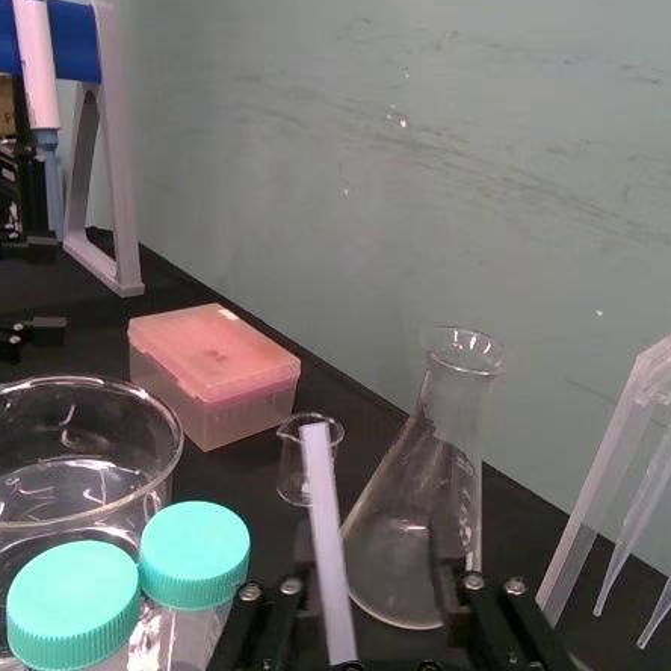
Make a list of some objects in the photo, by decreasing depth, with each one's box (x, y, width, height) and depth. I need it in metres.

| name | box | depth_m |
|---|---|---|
| pink plastic box | [128, 304, 173, 146] | 0.411 |
| small glass beaker | [277, 413, 68, 93] | 0.385 |
| glass erlenmeyer flask | [343, 328, 159, 302] | 0.294 |

